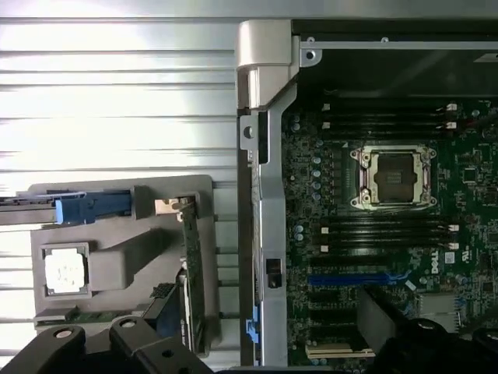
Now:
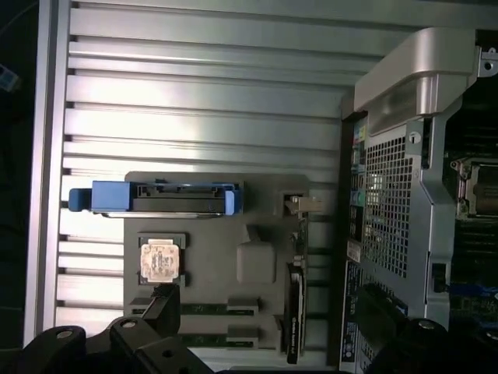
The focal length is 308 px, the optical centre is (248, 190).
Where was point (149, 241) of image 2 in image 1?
[53, 251]
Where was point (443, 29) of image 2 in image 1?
[261, 21]
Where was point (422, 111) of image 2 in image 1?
[251, 105]
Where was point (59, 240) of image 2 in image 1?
out of view
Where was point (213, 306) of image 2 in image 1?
[123, 312]
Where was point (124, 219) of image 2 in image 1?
[29, 231]
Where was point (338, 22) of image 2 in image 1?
[230, 19]
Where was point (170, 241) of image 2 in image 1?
[74, 250]
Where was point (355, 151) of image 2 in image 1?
hidden
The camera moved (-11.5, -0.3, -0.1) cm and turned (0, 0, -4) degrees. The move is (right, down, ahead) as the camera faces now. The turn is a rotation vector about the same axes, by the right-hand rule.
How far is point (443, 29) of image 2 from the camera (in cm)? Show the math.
In image 1: (261, 21)
Lens distortion: small
Without the rotation = (261, 21) rotated by (0, 0, 4) degrees = (273, 22)
Disparity in x = 273 - 443 = -170 px
Pixels from centre = 273 - 248 = 25 px
Depth = (focal length * move right - pixels from centre * move ahead) / disparity = (308 * (-11.5) - 25 * (-0.1)) / (-170) = (-3542 - (-2.5)) / (-170) = -3539.5 / (-170) = 20.8 cm
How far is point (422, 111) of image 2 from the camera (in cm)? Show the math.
In image 1: (251, 105)
Lens distortion: small
Without the rotation = (251, 105) rotated by (0, 0, 4) degrees = (257, 105)
Disparity in x = 257 - 422 = -165 px
Pixels from centre = 257 - 248 = 9 px
Depth = (focal length * move right - pixels from centre * move ahead) / disparity = (308 * (-11.5) - 9 * (-0.1)) / (-165) = (-3542 - (-0.9)) / (-165) = -3541.1 / (-165) = 21.5 cm
